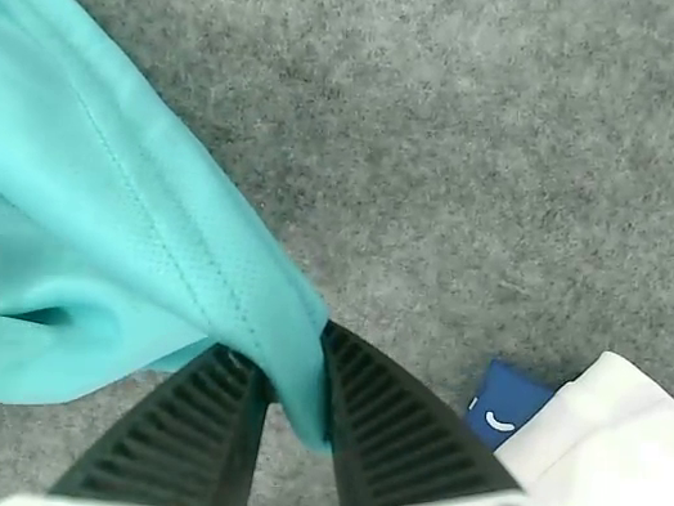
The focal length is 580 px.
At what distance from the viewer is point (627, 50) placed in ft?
0.70

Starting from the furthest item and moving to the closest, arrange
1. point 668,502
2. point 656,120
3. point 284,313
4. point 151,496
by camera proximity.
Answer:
point 656,120 > point 668,502 > point 284,313 > point 151,496

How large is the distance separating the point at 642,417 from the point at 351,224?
117 mm

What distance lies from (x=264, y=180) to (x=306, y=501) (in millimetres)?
131

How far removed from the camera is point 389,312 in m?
0.23

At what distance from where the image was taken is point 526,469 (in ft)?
0.67

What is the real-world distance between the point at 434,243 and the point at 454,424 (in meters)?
0.13

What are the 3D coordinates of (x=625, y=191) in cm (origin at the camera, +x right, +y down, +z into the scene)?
(11.3, -2.4, 22.5)

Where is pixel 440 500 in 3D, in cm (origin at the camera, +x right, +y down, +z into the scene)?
(1.4, 3.4, 8.2)

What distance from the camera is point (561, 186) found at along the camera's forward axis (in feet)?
0.73

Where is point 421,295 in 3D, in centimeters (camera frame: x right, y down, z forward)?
(3.3, 1.7, 22.6)

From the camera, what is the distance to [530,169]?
0.22 meters

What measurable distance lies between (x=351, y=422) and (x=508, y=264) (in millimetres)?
144

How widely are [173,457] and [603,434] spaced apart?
0.16 meters

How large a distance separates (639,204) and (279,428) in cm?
16.7

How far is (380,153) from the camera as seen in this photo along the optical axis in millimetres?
213

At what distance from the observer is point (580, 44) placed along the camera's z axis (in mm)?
211

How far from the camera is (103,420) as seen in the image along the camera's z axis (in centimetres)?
22.3

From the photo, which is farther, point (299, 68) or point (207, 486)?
point (299, 68)

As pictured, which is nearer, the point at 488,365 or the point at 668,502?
the point at 668,502

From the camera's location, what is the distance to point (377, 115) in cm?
21.0

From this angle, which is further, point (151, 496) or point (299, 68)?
point (299, 68)

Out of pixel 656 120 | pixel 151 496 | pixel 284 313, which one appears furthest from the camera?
pixel 656 120
